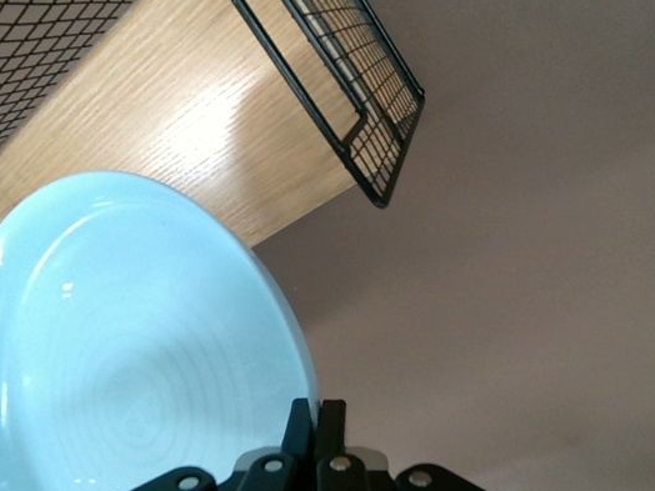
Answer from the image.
The direct distance between the surface at [164, 16] and the surface at [325, 305] works out to 13.1 in.
The surface at [471, 243] sits 17.8 in from the camera.
The vector from the surface at [355, 243] to the surface at [15, 9] has a length of 13.0 in.
The camera is separated from the surface at [125, 352] by 7.0 in.
The difference in camera distance, the surface at [325, 305] minus the surface at [164, 16], is 10.1 in.
The distance from the camera to the surface at [15, 9] is 8.5 in.
The surface at [355, 243] is at a depth of 19.1 in.
In this image, the depth of the surface at [16, 404] is roughly 7.8 in.
